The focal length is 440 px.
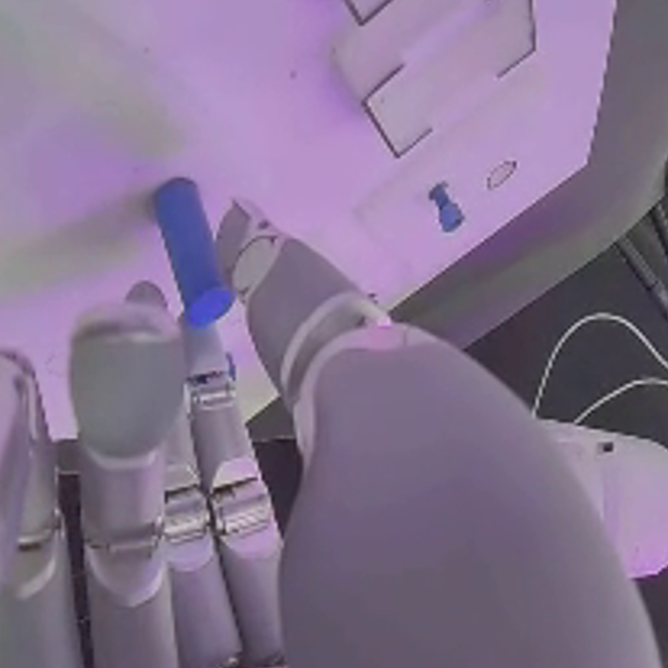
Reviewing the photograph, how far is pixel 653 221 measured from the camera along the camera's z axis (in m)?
0.664

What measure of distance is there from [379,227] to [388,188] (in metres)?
0.029

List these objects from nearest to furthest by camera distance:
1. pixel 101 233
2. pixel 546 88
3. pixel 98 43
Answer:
pixel 98 43 < pixel 101 233 < pixel 546 88

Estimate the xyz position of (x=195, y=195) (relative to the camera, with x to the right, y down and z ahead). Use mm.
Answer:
(-47, -39, 145)

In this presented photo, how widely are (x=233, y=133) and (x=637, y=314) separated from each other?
74.1cm

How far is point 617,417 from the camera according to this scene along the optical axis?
63.8 cm

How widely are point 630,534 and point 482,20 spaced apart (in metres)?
0.343

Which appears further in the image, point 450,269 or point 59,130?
point 450,269

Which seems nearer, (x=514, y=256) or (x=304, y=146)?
(x=304, y=146)

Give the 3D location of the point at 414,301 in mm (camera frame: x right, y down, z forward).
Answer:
(72, -24, 388)

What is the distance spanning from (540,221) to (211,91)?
13.39 inches

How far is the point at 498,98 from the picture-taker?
0.640ft

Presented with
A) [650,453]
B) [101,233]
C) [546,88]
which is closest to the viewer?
[101,233]

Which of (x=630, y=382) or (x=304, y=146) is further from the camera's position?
(x=630, y=382)

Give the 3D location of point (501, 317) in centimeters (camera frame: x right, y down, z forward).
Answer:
(26.9, -2.5, 67.4)

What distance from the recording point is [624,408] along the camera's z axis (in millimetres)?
635

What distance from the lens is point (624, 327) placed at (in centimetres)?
64.9

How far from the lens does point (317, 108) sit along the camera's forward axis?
158 mm

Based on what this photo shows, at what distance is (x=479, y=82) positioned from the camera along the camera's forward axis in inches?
6.06

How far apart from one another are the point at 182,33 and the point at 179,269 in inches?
2.25

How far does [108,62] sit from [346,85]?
0.278ft

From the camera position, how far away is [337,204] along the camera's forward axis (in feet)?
0.695

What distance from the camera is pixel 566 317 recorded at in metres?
0.681
